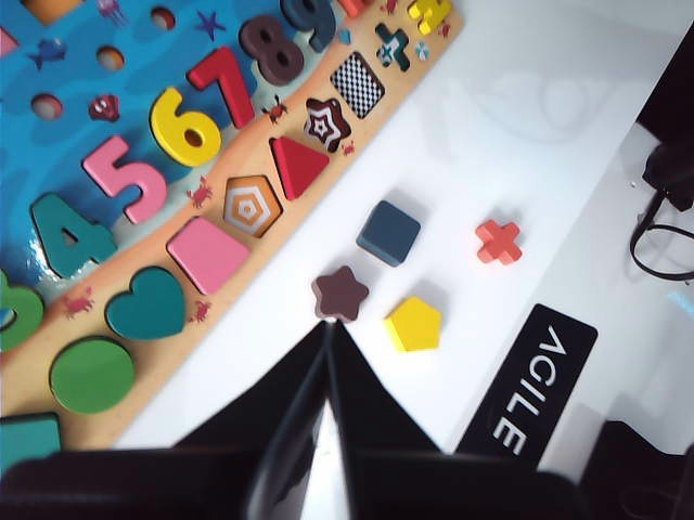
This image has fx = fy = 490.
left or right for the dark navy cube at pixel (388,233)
right

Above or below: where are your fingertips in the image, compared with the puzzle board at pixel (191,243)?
Below

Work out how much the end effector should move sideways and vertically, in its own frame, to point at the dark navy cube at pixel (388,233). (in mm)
right 19; down 44

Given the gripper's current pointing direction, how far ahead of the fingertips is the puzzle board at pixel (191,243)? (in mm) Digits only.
115

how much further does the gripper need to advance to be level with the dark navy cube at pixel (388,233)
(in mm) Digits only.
173

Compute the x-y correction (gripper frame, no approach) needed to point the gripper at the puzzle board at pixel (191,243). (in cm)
left 8.4; down 2.6

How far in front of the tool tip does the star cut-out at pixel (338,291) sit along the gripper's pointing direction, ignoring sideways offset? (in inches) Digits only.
5.4

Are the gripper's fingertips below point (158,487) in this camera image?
No

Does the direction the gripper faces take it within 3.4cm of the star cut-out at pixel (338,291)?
No

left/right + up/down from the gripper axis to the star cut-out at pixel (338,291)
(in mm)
left 10; down 67

